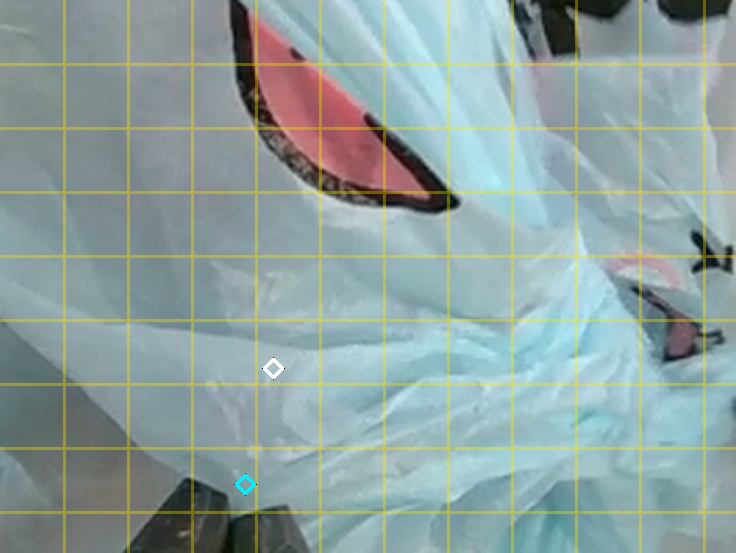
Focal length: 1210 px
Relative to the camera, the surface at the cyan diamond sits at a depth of 13.6 centimetres.
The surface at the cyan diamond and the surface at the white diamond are 1.4 centimetres apart.
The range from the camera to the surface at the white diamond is 13.8 centimetres.
